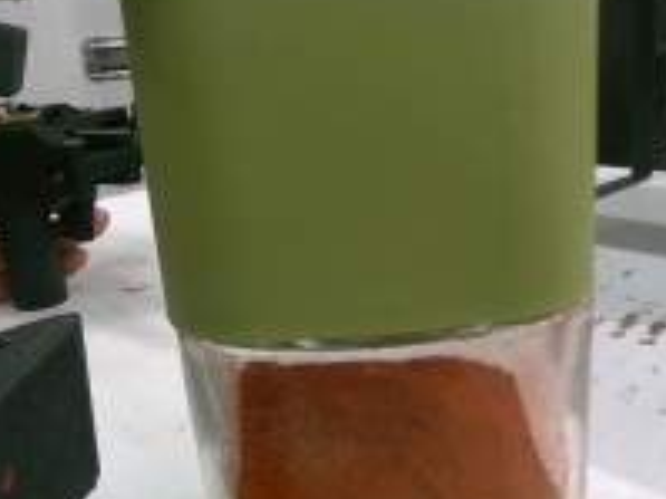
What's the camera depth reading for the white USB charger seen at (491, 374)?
not in the image

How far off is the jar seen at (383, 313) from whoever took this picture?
9.0 cm

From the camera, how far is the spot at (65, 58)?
183.6 cm

